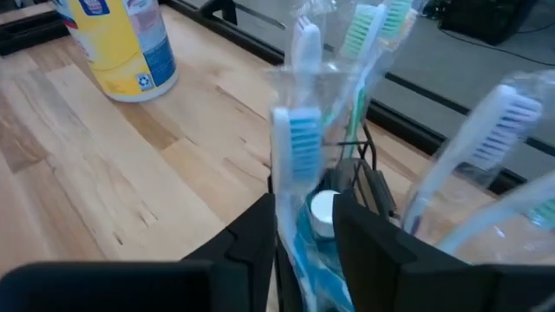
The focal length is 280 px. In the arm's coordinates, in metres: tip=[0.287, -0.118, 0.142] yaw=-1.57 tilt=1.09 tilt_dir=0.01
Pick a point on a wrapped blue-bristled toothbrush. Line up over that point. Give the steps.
Wrapped blue-bristled toothbrush: pixel (290, 142)
Spot straight below the gripper: (293, 311)
Gap right in the picture ≈ -0.006 m
Gap up in the picture ≈ 0.011 m
Picture right, in the arm's axes = (cos(yaw), sin(yaw)) = (cos(-1.57), sin(-1.57)) = (0.001, -1.000)
Picture up, in the arm's axes = (-sin(yaw), cos(yaw)) = (1.000, 0.001)
Move = gap right × picture right + gap up × picture up = -0.006 × (0.001, -1.000) + 0.011 × (1.000, 0.001) = (0.011, 0.006) m
New position = tip + move = (0.287, -0.118) + (0.011, 0.006) = (0.298, -0.112) m
Length of the move = √(0.011² + 0.006²) = 0.013 m
Lined up before the move (within 0.02 m)? 0.013 < 0.02, so yes
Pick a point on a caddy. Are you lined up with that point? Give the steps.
Caddy: pixel (368, 177)
Spot straight below the gripper: (293, 311)
Gap right in the picture ≈ 0.051 m
Gap up in the picture ≈ 0.061 m
Picture right, in the arm's axes = (cos(yaw), sin(yaw)) = (cos(-1.57), sin(-1.57)) = (0.001, -1.000)
Picture up, in the arm's axes = (-sin(yaw), cos(yaw)) = (1.000, 0.001)
Move = gap right × picture right + gap up × picture up = 0.051 × (0.001, -1.000) + 0.061 × (1.000, 0.001) = (0.061, -0.051) m
New position = tip + move = (0.287, -0.118) + (0.061, -0.051) = (0.348, -0.169) m
Length of the move = √(0.061² + (-0.051)²) = 0.080 m
Lined up (within 0.02 m)? 0.080 ≥ 0.02, so no
